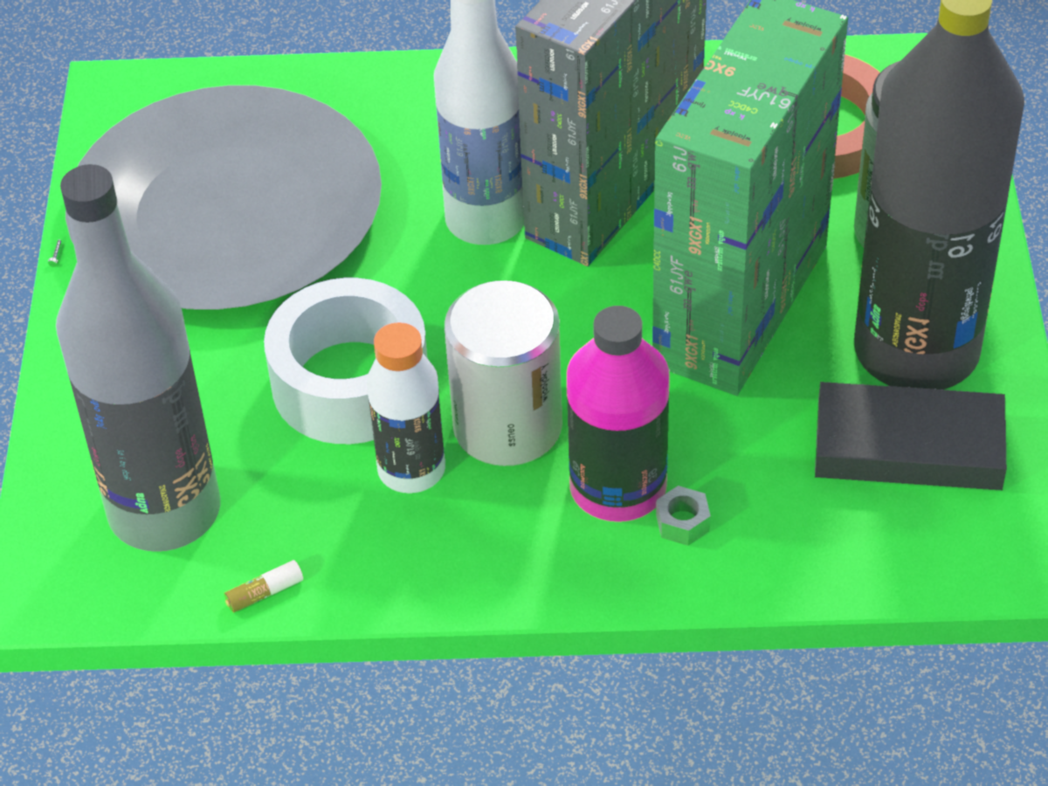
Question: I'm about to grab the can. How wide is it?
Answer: Best guess: 7cm.

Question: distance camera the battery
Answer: The battery sits about 153cm away.

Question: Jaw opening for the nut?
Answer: Just about 3cm.

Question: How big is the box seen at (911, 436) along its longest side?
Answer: It comes to about 12cm.

